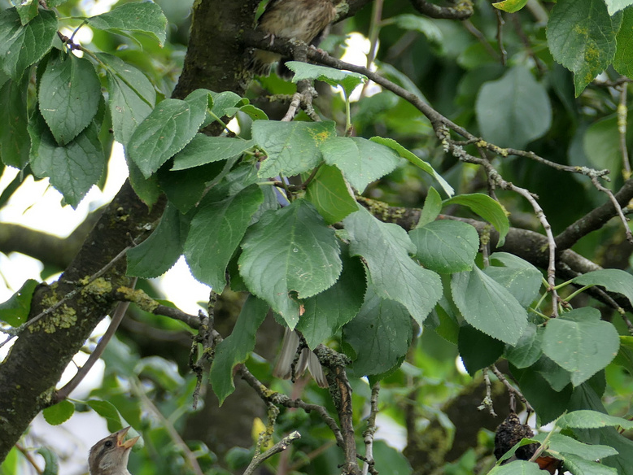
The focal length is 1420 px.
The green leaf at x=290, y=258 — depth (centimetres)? ~88.2 centimetres.
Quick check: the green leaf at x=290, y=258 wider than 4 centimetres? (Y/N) Y.
